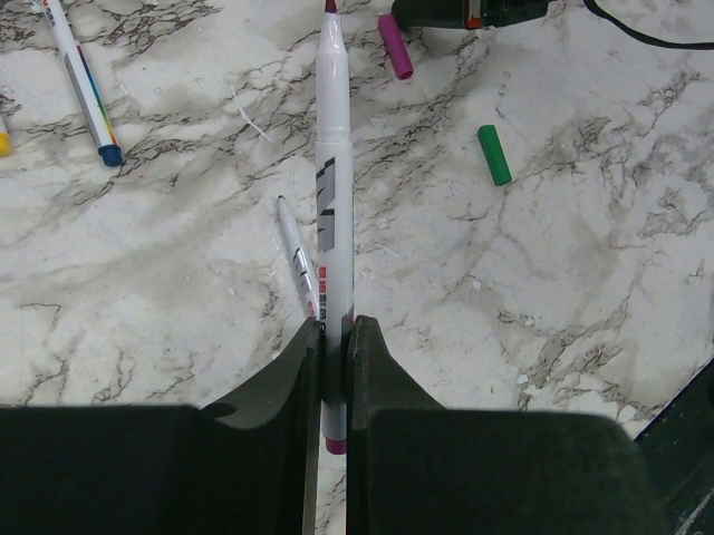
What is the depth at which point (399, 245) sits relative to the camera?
27.0 cm

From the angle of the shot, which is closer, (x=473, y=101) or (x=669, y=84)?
(x=473, y=101)

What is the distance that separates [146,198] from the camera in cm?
22.7

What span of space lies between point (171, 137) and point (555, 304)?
26.4cm

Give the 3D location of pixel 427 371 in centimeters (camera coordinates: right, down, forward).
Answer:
(4.0, 5.9, 26.1)

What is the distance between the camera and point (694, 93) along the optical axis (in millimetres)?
401

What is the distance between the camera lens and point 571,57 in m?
0.356

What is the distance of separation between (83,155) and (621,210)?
14.44 inches

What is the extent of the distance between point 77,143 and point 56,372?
0.375 feet

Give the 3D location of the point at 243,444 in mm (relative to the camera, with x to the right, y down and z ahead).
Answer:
(-11, 16, 40)

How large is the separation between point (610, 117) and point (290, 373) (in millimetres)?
375

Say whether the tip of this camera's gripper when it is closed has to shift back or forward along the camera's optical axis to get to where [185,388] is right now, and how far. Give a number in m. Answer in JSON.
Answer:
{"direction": "forward", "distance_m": 0.067}

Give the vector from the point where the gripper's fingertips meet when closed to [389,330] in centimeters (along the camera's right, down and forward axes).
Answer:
(2.4, 1.5, 10.8)

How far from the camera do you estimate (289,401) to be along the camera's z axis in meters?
0.078

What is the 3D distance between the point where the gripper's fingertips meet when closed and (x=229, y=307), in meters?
0.102

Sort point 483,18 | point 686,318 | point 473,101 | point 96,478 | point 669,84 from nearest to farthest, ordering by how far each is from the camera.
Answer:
point 96,478 < point 483,18 < point 473,101 < point 686,318 < point 669,84

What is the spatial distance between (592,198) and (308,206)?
0.223 m

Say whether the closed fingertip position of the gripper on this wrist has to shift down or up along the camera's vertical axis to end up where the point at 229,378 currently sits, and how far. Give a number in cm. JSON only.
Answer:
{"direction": "down", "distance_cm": 3.5}

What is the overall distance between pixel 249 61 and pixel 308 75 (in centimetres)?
3.6

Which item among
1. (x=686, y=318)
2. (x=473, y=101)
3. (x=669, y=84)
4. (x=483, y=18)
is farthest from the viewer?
(x=669, y=84)

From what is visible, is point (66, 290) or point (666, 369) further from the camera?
point (666, 369)

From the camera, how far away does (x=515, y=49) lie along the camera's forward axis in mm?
336

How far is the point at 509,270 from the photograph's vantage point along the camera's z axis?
0.294 metres

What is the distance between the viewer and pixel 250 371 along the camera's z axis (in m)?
0.227

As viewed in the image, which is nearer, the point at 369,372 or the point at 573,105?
the point at 369,372

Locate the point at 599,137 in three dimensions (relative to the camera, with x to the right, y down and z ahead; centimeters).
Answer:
(19.2, -10.9, 34.8)

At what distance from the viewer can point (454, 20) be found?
24.7cm
